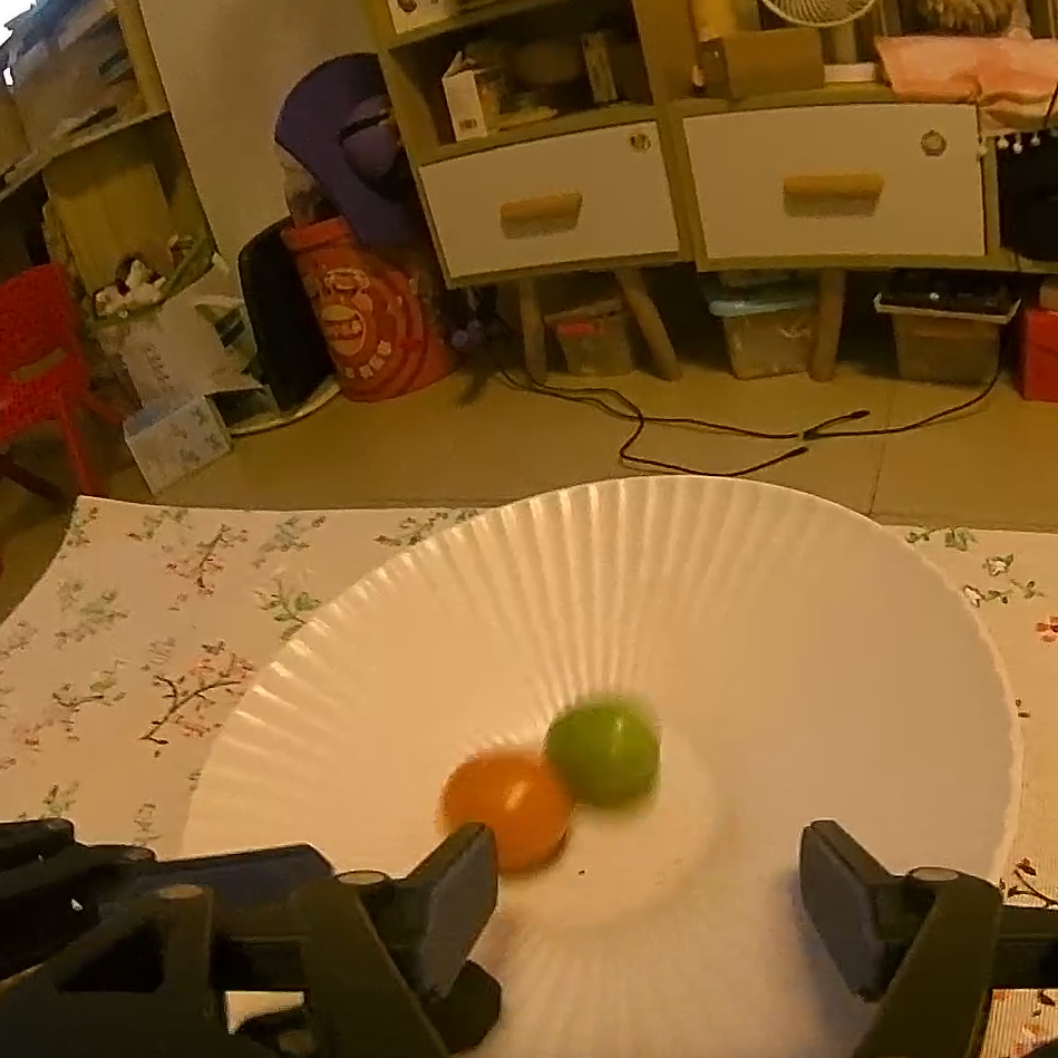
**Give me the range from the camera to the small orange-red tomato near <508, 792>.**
19.9 centimetres

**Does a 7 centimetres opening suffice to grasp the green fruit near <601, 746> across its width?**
yes

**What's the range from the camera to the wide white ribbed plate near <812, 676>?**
21.8 centimetres

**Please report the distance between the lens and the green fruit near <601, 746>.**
20.7 centimetres

